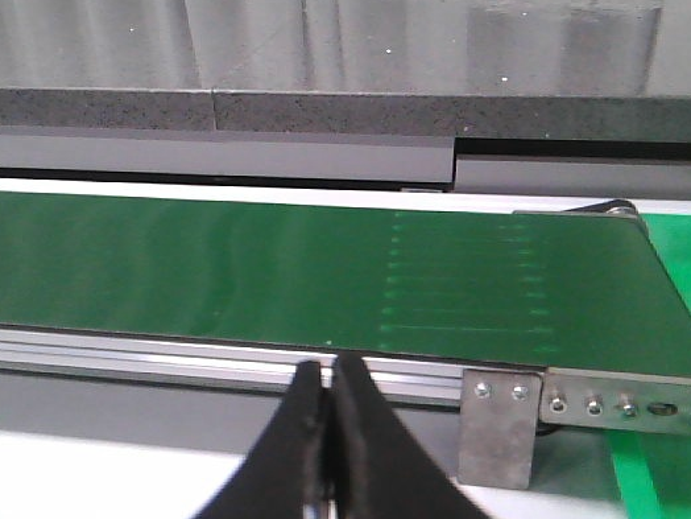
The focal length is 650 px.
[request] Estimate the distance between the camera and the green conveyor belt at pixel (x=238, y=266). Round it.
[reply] about 37 centimeters
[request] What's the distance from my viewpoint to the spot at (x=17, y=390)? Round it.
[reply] about 39 centimeters
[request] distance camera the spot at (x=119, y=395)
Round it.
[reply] about 39 centimeters
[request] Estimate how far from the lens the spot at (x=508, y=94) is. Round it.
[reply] about 56 centimeters
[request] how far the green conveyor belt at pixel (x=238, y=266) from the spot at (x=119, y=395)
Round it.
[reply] about 11 centimeters
